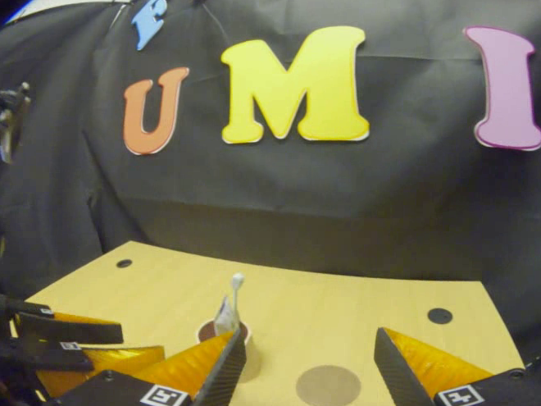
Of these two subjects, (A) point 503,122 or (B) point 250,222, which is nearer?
(A) point 503,122

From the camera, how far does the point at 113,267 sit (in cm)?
62.0

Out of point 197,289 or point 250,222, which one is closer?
point 197,289

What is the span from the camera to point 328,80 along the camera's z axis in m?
0.49

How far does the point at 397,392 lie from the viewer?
0.08 meters

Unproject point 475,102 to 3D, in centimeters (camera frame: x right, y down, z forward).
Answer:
(37.4, -23.1, 35.1)

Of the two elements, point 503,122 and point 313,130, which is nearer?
point 503,122

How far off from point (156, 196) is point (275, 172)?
37.5cm

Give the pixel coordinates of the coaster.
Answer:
(328, 386)

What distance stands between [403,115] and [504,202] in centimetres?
29.1

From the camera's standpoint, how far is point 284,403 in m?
0.25

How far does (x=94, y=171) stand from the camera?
801 millimetres

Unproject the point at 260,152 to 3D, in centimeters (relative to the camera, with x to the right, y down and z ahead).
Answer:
(-2.6, -13.1, 60.2)

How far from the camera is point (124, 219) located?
80.9 cm

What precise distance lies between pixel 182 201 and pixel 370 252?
19.68 inches

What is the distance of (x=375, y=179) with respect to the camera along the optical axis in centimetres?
49.5

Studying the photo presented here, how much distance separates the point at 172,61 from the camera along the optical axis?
63.5cm

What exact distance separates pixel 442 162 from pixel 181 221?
2.164 feet

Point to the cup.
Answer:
(206,333)
